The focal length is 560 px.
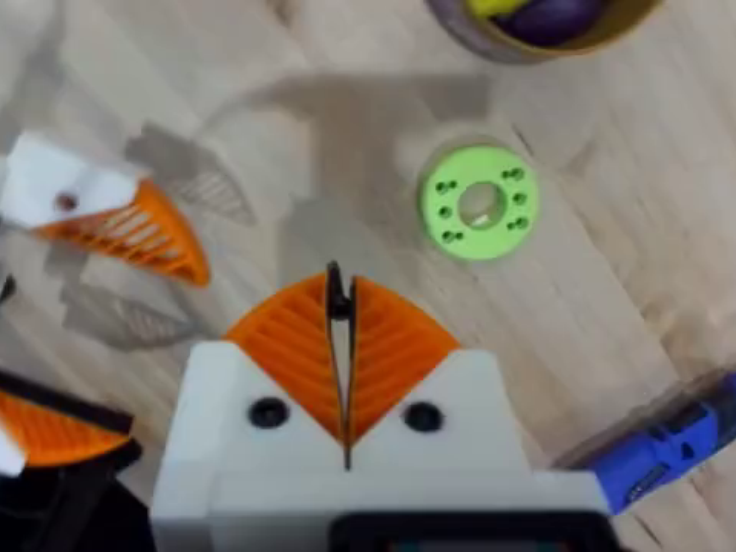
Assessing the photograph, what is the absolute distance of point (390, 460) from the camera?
127 millimetres

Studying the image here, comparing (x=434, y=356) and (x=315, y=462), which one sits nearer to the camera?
(x=315, y=462)

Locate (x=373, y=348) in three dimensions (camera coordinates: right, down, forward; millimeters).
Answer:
(1, 22, 169)

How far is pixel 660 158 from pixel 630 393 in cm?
20.8

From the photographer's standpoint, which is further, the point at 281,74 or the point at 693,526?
the point at 693,526

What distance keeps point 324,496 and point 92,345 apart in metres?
0.404

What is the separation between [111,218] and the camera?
24.8 cm

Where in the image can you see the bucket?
[532,19]

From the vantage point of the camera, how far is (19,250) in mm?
417

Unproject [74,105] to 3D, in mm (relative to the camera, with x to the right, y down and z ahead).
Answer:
(-212, -124, 390)

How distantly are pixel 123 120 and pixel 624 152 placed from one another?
38.4 cm

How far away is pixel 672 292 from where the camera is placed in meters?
0.496

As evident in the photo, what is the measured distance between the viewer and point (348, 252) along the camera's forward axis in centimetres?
44.9

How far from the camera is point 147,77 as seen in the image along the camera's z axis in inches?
15.42

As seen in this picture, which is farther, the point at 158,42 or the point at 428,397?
the point at 158,42

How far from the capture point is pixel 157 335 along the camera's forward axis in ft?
1.478

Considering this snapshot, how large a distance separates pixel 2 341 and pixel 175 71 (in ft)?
0.848

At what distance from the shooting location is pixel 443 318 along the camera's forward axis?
1.564 ft
